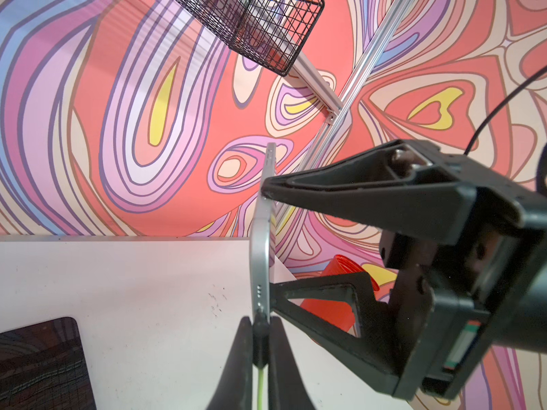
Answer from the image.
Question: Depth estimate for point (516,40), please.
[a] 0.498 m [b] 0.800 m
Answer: [a] 0.498 m

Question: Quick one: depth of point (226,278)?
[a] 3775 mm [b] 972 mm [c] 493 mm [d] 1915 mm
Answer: [c] 493 mm

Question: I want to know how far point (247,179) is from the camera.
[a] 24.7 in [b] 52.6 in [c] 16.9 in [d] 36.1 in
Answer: [a] 24.7 in

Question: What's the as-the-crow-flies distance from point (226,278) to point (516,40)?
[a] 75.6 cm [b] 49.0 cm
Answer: [a] 75.6 cm

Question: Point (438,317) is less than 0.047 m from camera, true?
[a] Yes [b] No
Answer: [b] No

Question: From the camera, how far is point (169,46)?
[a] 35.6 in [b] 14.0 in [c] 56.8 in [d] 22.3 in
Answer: [b] 14.0 in

